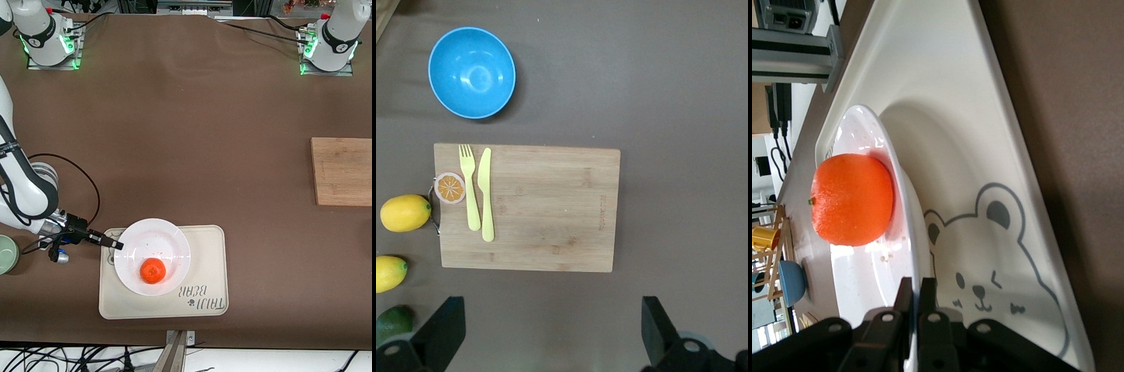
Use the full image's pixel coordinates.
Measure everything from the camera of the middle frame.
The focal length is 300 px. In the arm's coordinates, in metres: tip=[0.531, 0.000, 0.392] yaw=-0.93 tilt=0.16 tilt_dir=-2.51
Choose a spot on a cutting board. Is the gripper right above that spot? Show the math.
Cutting board: pixel (547, 209)
Going straight down, the gripper lands at: (566, 170)
Error right in the picture ≈ -0.037 m
Error up in the picture ≈ -0.071 m
Picture right, in the arm's axes = (cos(yaw), sin(yaw)) = (cos(-0.93), sin(-0.93)) = (0.598, -0.802)
Picture up, in the arm's axes = (-sin(yaw), cos(yaw)) = (0.802, 0.598)
Move = error right * picture right + error up * picture up = -0.037 * (0.598, -0.802) + (-0.071) * (0.802, 0.598) = (-0.079, -0.013) m
Goal = tip + move = (0.531, 0.000) + (-0.079, -0.013) = (0.452, -0.013) m
Distance to move = sqrt((-0.079)^2 + (-0.013)^2) = 0.080 m
Lined up (within 0.02 m)? 0.080 >= 0.02, so no
